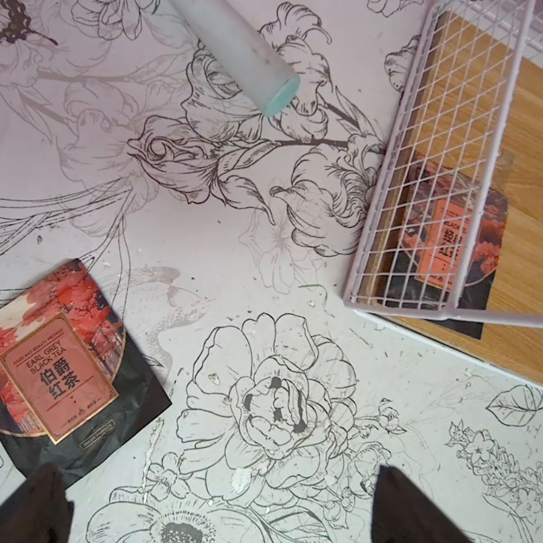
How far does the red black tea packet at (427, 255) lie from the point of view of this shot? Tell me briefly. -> I'd estimate 23.9 centimetres.
